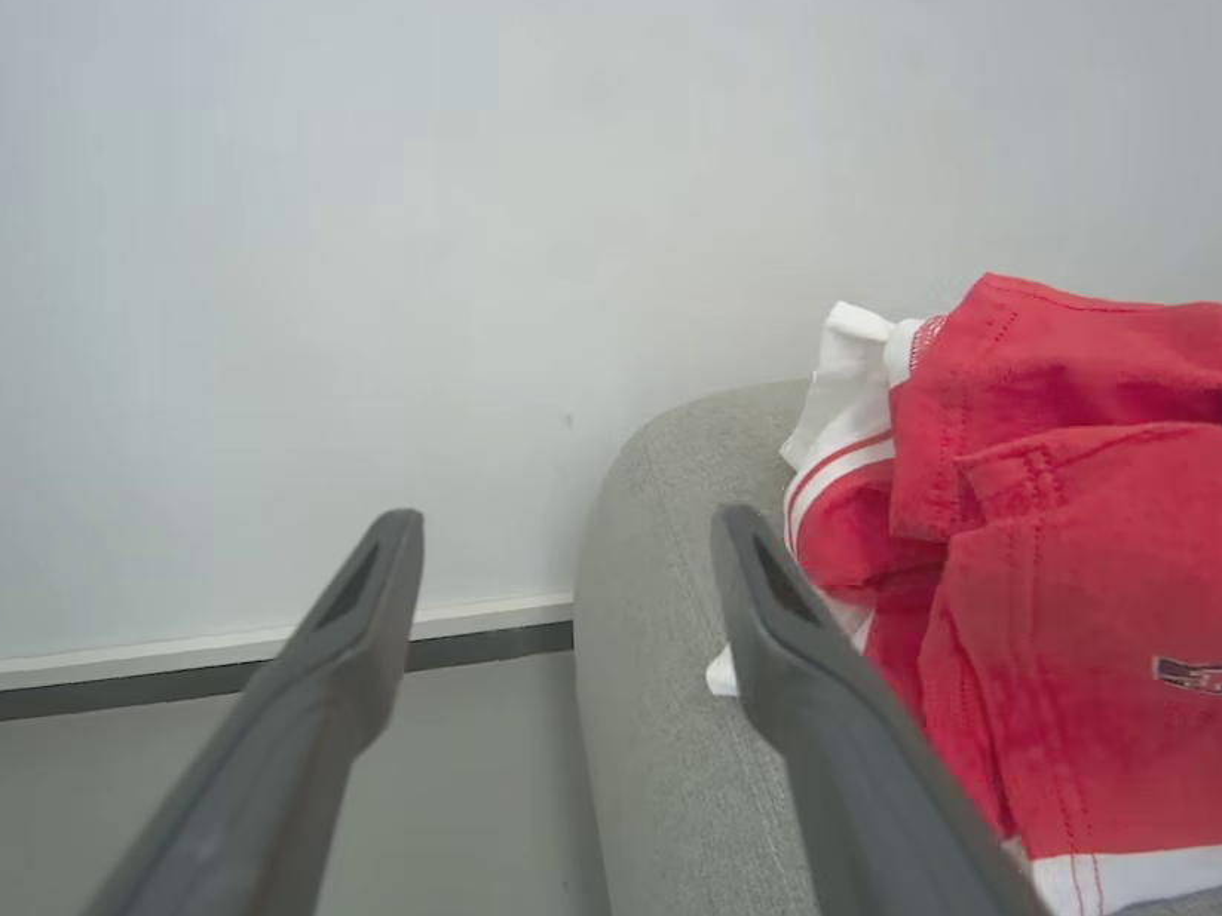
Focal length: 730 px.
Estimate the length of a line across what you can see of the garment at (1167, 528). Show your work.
Physical span ≈ 14.7 cm
Endpoints: (1167, 306), (1167, 895)
Span in pixels = 895 - 306 = 589 px
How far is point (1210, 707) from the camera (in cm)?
16.5
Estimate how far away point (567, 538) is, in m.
0.632
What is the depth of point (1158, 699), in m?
0.169
